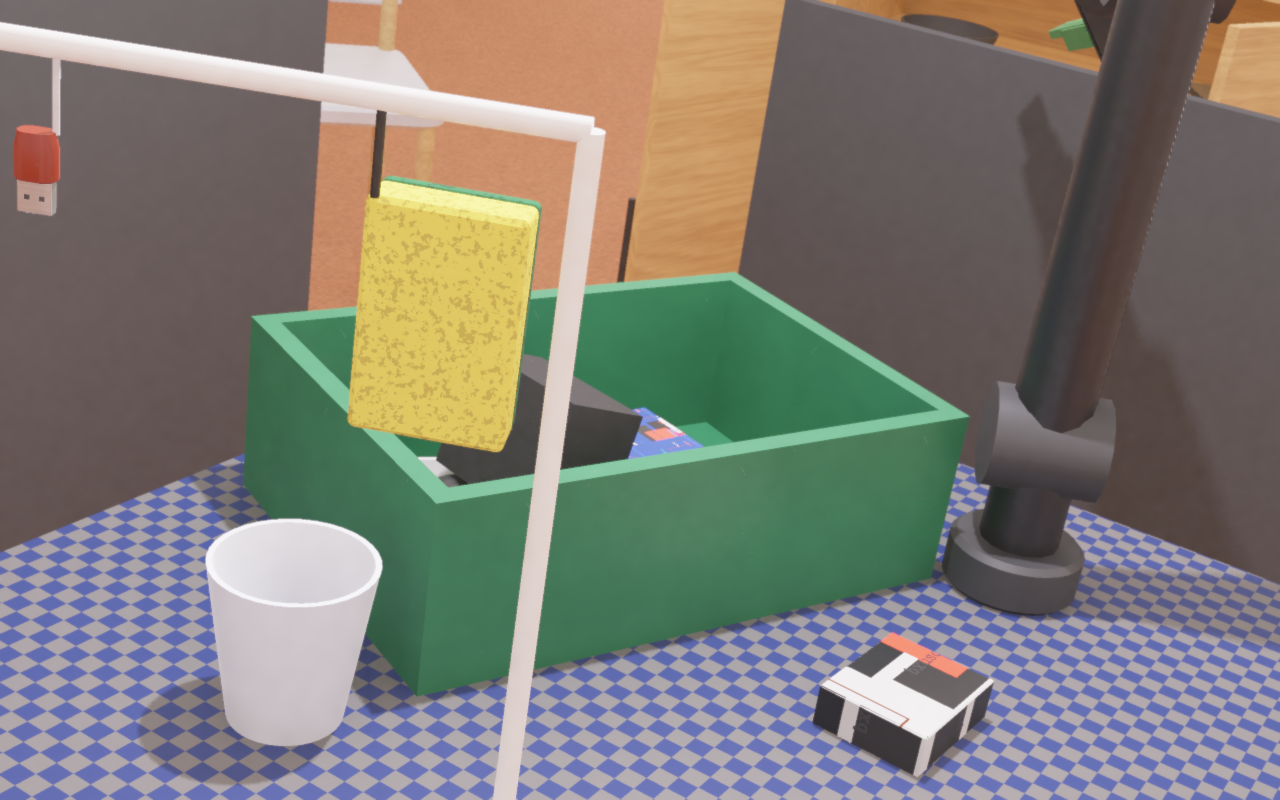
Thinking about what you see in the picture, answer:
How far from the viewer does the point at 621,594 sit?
3.242 ft

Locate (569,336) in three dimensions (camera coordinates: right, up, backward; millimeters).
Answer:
(-24, 22, -587)

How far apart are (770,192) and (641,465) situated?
31.02 inches

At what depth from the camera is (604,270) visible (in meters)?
3.516

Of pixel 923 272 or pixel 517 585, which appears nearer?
pixel 517 585

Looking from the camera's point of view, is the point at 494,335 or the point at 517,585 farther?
the point at 517,585

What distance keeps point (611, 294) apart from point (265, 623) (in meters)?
0.448

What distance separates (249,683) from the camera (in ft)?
2.820

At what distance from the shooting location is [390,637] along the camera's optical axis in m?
0.955

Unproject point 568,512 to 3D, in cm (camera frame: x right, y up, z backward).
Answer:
(-3.9, -6.2, -93.9)

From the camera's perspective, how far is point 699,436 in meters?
1.288

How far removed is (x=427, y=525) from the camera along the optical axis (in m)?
0.899

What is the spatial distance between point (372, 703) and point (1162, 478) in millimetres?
891

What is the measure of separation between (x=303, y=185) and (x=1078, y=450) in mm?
834

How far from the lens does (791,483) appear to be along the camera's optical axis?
1028mm

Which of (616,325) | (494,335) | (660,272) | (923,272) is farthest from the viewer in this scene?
(660,272)

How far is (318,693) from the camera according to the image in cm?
86.7
